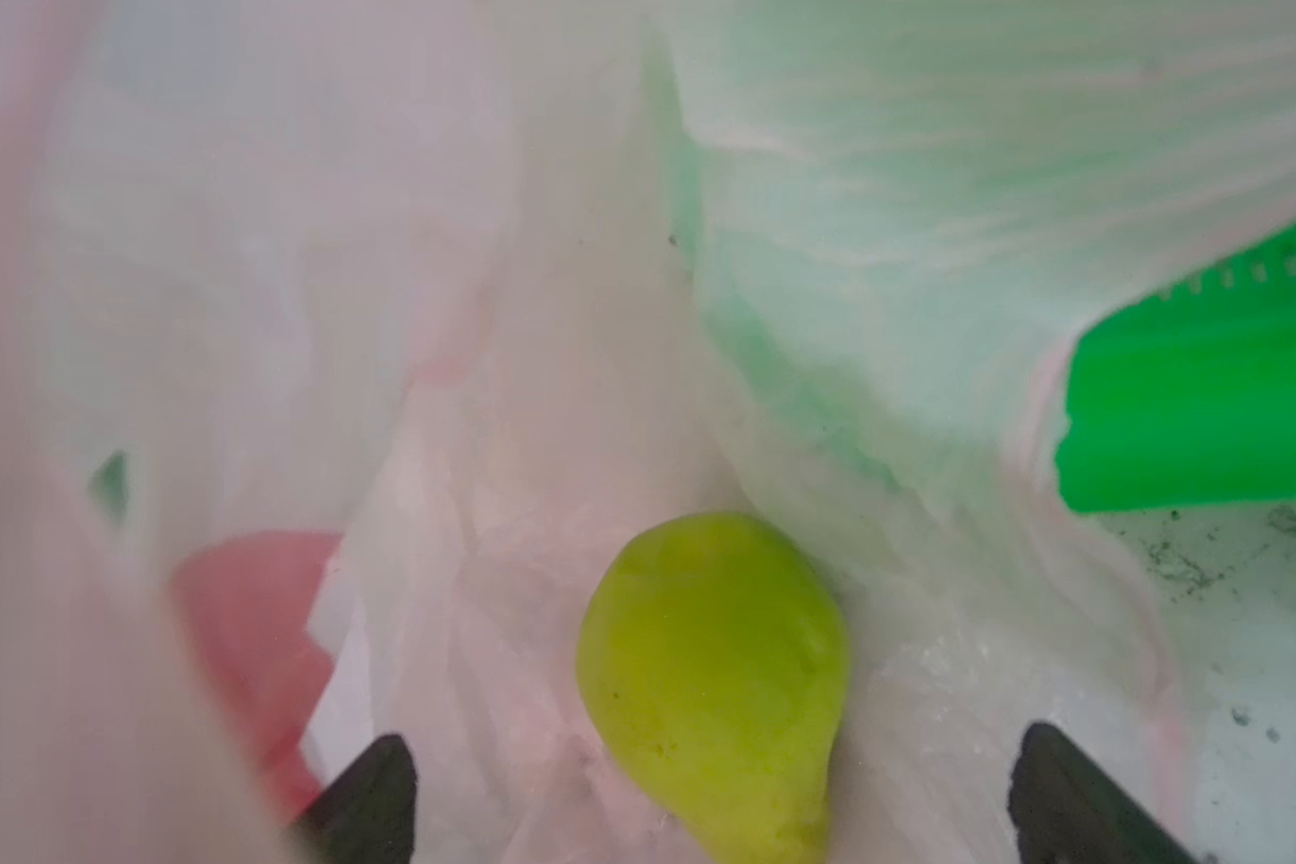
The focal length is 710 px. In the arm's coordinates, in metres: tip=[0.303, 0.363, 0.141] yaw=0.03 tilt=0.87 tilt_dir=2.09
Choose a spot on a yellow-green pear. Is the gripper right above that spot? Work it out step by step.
Yellow-green pear: pixel (710, 689)
Where the gripper would land: (922, 676)
Offset right in the image ≈ -0.034 m
Offset up in the image ≈ 0.001 m
Image right, in the arm's axes = (cos(yaw), sin(yaw)) = (cos(0.03), sin(0.03)) = (1.000, 0.030)
Image up, in the arm's axes = (-sin(yaw), cos(yaw)) = (-0.030, 1.000)
Move = offset right * image right + offset up * image up = -0.034 * (1.000, 0.030) + 0.001 * (-0.030, 1.000) = (-0.034, 0.000) m
New position = tip + move = (0.303, 0.363) + (-0.034, 0.000) = (0.269, 0.363) m
Length of the move = sqrt((-0.034)^2 + 0.000^2) = 0.034 m
Lined up (within 0.02 m)? 0.034 >= 0.02, so no
